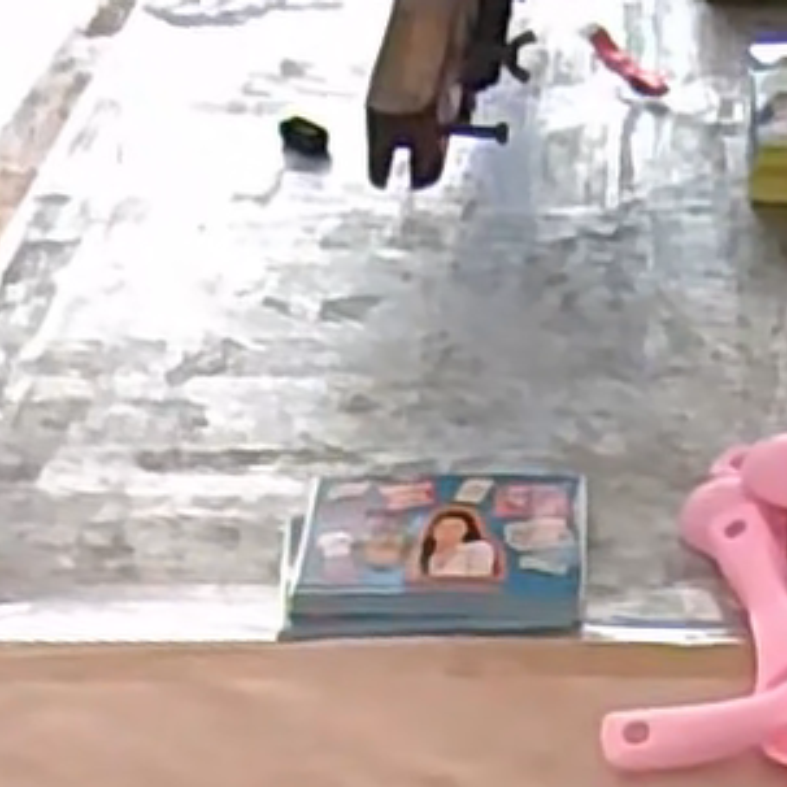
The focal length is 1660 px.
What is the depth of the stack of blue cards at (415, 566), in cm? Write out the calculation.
Endpoints: (283, 560), (585, 556)
Actual size ≈ 9.8 cm
Size in the image = sqrt((585 - 283)^2 + (560 - 556)^2) = 302 px
Distance from the camera = focal length * actual size / size in the image = 1660 * 9.8 / 302 = 53.9 cm
